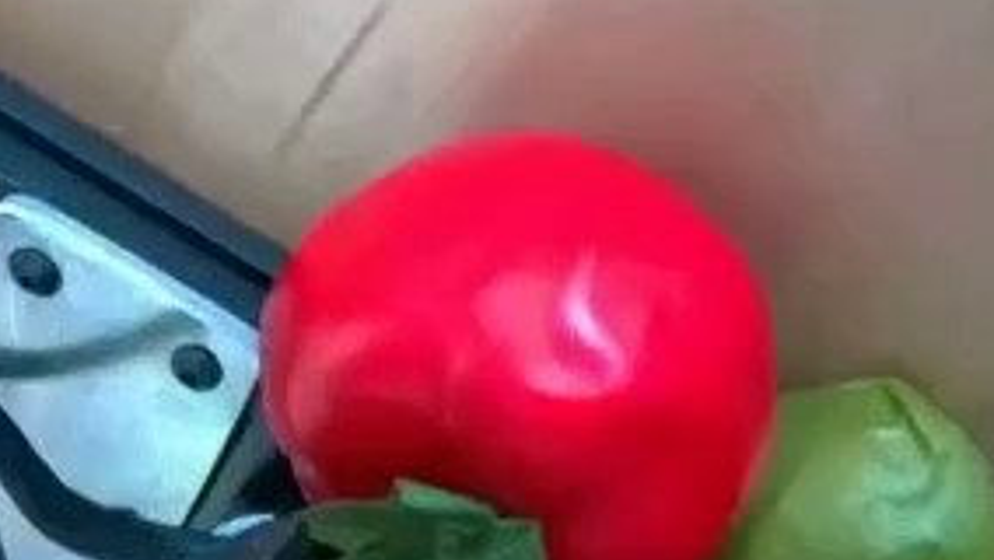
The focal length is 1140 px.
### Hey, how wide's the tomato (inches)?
2.6 inches.

